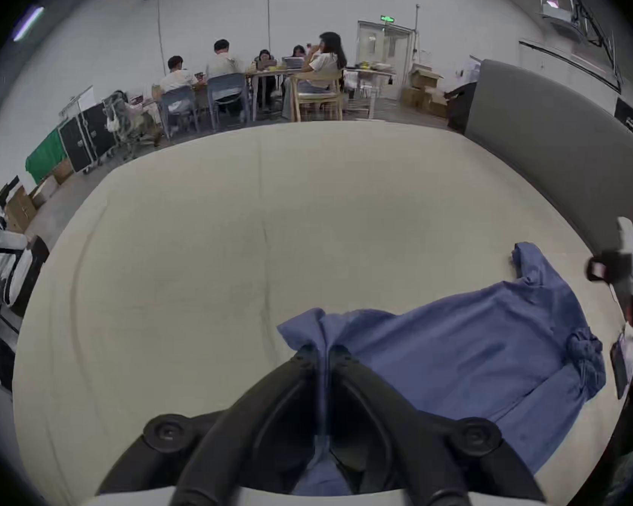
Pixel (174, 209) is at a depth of 0.438 m.
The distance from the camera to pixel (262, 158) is 0.591 m.
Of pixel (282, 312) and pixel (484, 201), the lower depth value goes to pixel (282, 312).
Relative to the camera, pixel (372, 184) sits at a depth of 0.485 m.
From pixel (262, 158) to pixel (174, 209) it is 0.294 m.
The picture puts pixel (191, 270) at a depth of 0.320 m.
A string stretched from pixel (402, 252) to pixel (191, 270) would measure 0.355 m.
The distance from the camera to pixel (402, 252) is 0.342 m.
